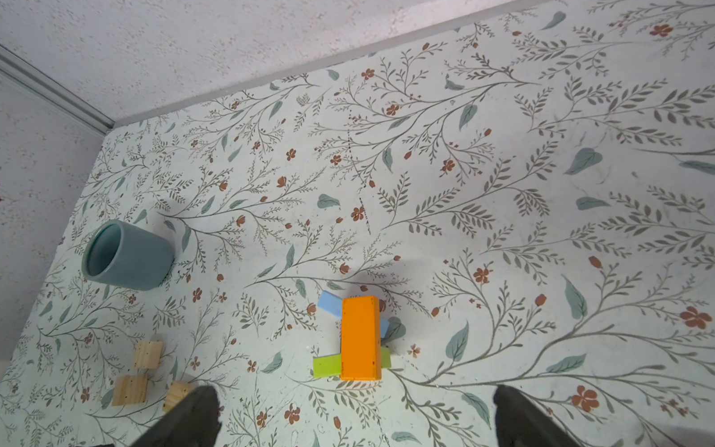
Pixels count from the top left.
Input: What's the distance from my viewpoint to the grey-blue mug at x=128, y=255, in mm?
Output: 369 mm.
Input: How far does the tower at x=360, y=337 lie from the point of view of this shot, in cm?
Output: 22.8 cm.
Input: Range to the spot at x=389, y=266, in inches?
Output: 11.9 in.
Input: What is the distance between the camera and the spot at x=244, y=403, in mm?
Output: 308 mm.
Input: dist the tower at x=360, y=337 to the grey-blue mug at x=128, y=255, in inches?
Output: 12.7 in.
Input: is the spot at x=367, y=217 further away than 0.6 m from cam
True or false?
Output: False.
